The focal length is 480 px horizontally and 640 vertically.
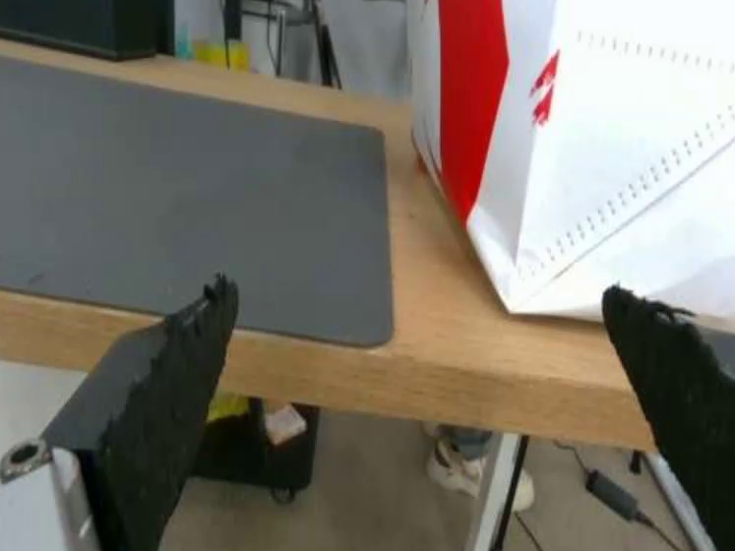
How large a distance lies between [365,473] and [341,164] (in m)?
0.988

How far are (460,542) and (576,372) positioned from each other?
1073 mm

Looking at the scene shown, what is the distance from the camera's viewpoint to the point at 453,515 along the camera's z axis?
1.214m

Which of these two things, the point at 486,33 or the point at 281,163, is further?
the point at 281,163

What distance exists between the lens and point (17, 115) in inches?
14.42

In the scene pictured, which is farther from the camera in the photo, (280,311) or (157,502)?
(280,311)

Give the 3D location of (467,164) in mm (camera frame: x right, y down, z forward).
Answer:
(52, -43, 247)

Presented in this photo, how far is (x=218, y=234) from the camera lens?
0.252 meters

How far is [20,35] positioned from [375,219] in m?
0.610

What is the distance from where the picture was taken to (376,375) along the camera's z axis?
0.611 ft

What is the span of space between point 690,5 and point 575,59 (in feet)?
0.155

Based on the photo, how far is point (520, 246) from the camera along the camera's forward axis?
21.6cm

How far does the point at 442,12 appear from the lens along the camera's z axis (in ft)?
0.859

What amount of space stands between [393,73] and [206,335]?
111.83 inches

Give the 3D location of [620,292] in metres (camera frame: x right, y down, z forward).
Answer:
(0.066, 0.003, 0.122)

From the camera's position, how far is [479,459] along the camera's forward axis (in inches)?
50.27

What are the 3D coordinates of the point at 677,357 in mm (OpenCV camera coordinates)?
(66, 13, 99)

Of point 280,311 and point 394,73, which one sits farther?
point 394,73

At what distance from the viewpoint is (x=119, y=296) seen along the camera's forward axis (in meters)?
0.192

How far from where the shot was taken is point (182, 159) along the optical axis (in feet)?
1.119

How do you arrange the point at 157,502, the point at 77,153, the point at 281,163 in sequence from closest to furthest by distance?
the point at 157,502
the point at 77,153
the point at 281,163

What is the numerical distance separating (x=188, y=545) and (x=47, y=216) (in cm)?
93.8

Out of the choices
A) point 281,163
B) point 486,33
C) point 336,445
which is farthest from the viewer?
point 336,445
